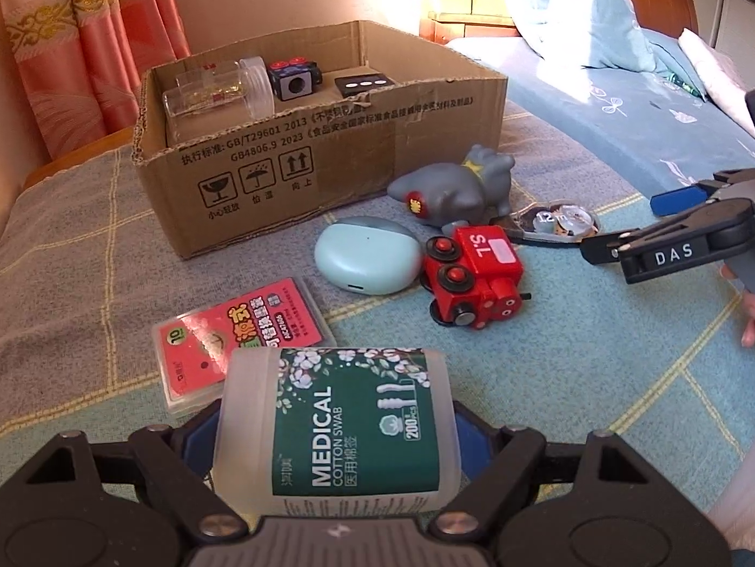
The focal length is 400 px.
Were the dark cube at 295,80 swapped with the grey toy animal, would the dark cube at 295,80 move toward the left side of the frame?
No.
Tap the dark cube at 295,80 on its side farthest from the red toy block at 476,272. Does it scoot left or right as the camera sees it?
Right.
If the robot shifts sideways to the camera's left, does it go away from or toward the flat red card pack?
Toward.
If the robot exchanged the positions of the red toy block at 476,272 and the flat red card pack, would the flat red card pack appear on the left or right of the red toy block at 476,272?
Right.
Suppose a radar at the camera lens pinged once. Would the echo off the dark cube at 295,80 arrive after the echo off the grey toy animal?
Yes.
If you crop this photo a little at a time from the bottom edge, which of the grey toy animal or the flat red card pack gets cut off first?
The flat red card pack.
